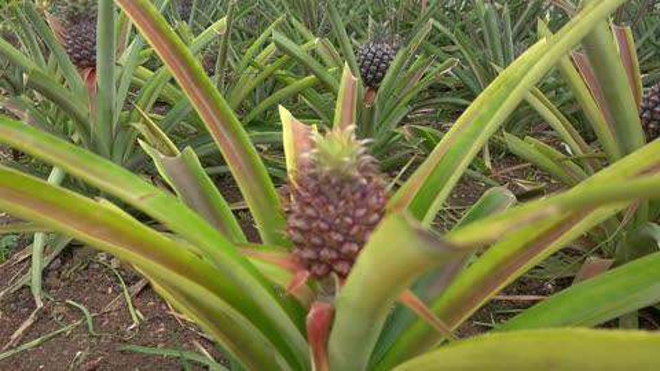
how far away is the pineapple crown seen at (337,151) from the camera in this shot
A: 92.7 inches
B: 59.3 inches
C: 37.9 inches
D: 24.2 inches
C
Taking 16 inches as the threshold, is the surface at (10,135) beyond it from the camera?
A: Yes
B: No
A
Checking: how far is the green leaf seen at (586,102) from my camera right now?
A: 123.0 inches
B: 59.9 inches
B
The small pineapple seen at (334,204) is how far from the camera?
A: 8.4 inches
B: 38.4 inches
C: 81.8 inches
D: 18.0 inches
B
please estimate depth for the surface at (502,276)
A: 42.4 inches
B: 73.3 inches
A
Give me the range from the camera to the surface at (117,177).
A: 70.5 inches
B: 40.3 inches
B
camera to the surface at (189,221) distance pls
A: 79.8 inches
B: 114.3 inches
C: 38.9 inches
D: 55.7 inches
C
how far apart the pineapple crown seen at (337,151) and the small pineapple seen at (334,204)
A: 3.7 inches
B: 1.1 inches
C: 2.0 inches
C
